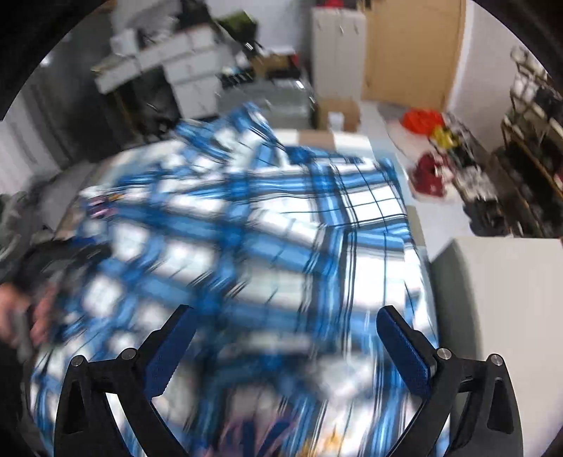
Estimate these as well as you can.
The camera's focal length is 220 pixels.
(1) Is the spot at <358, 245> set back farther from the camera than the spot at <360, 401>?
Solution: yes
(2) What's the additional depth of the spot at <380, 77> compared with the spot at <461, 262>?
Solution: around 100.6 cm
(3) depth from camera for the spot at <155, 182>
Solution: around 29.1 cm
